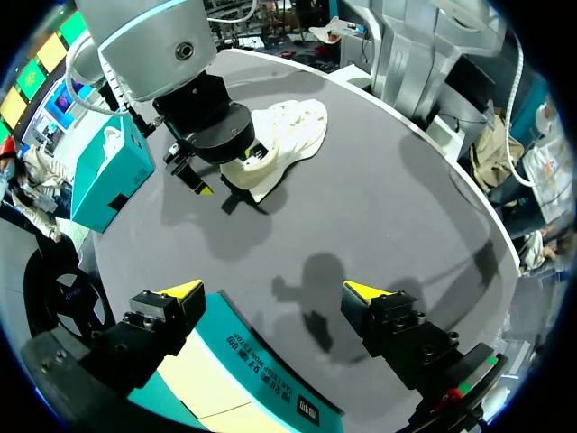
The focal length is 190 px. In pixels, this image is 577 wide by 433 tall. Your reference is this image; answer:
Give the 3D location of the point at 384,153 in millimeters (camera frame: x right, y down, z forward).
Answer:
(238, -144, 382)

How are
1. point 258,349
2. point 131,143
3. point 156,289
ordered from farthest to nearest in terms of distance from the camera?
point 131,143
point 156,289
point 258,349

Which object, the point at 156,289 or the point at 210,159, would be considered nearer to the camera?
the point at 210,159

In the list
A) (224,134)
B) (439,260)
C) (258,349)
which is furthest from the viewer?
(439,260)

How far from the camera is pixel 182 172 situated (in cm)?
22.4

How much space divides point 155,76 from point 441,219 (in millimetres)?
511

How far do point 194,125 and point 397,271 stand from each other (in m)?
0.382

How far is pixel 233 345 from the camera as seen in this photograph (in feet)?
0.707

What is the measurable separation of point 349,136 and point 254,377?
0.500 m

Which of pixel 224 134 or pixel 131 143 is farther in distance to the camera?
pixel 131 143

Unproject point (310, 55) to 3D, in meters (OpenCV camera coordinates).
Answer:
(0.323, -1.827, 1.587)

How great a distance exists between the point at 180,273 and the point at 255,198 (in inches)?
8.83

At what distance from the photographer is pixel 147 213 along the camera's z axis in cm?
41.2

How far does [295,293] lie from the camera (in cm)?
31.1

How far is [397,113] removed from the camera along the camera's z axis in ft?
1.416

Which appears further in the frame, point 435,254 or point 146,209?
point 146,209

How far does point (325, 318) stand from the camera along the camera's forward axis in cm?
28.9

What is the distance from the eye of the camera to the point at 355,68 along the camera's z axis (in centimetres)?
85.8

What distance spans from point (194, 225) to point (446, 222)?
1.841 feet

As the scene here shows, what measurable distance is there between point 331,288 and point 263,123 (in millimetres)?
311

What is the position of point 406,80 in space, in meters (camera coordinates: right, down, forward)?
(0.479, -0.523, 0.479)

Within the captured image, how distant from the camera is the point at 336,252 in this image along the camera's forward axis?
326mm

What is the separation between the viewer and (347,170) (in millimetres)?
377
